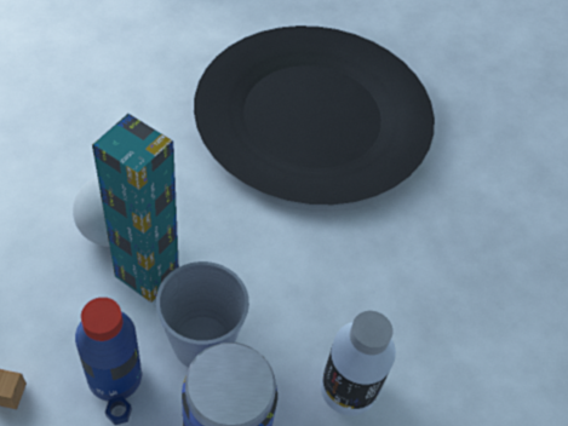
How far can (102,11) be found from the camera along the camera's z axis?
91.4cm

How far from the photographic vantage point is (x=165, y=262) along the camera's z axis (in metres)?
0.672

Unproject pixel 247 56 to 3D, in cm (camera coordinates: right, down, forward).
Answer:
(-4.1, -17.8, 87.2)

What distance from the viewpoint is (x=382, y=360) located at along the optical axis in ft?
1.924

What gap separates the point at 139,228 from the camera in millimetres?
600

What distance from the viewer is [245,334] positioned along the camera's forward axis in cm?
68.8

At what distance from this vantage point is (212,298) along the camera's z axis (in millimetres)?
669

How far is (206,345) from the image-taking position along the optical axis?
600 millimetres

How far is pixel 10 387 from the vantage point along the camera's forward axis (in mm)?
615

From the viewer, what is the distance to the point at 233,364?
0.550 metres
